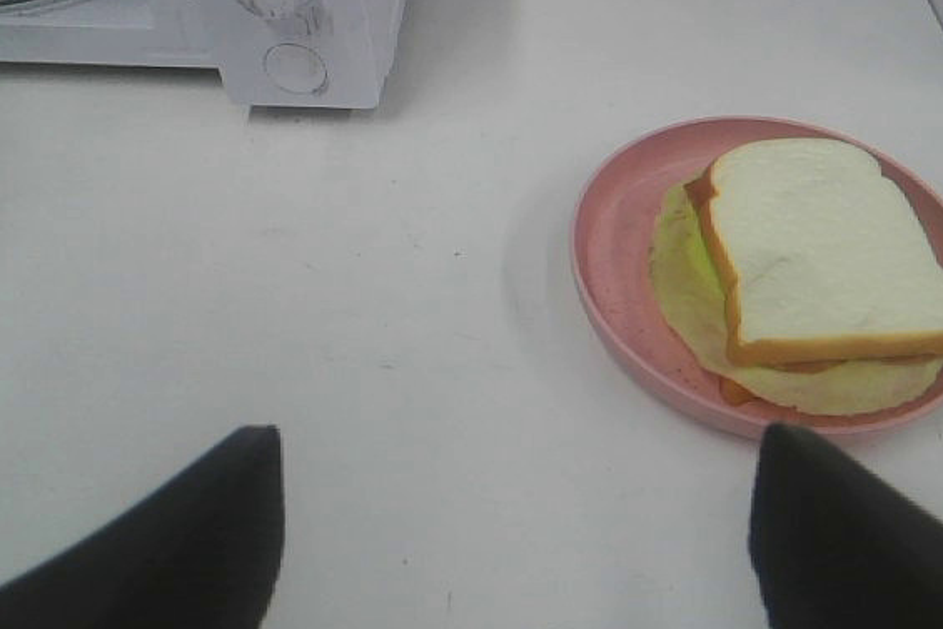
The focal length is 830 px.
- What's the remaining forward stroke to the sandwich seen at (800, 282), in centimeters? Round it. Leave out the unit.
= 26
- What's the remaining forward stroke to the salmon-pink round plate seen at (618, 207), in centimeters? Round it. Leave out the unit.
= 35
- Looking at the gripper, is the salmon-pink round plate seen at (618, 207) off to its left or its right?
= right
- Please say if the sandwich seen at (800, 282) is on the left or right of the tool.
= right
